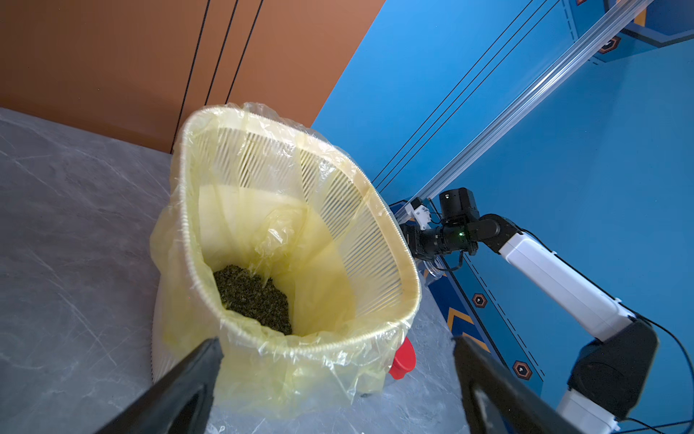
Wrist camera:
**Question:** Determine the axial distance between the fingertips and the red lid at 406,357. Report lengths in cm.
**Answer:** 20.3 centimeters

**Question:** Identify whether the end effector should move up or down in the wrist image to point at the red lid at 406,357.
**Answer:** down

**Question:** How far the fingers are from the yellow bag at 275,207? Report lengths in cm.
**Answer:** 31.2 centimeters

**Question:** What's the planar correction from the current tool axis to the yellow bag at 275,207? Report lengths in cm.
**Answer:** left 10.1 centimeters, down 7.7 centimeters

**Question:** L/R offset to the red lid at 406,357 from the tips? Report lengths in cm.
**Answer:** right 11.4 centimeters

